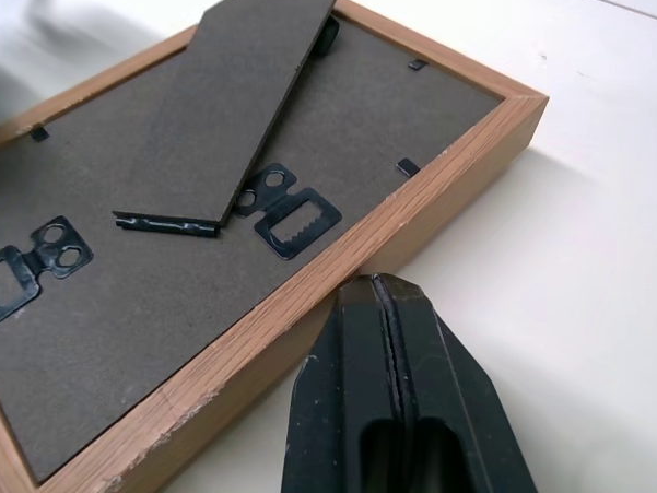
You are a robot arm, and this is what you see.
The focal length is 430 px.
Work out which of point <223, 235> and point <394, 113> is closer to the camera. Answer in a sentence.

Point <223, 235> is nearer.

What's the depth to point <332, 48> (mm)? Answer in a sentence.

Its depth is about 145 mm.

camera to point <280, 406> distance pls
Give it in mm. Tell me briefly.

Depth: 105 mm.

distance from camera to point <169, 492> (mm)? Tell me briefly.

96 mm or so.

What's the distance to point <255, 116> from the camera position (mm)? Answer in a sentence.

The camera is 118 mm from point <255, 116>.

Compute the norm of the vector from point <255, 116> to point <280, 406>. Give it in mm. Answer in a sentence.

It comes to 76 mm.

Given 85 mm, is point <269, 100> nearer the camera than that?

No.

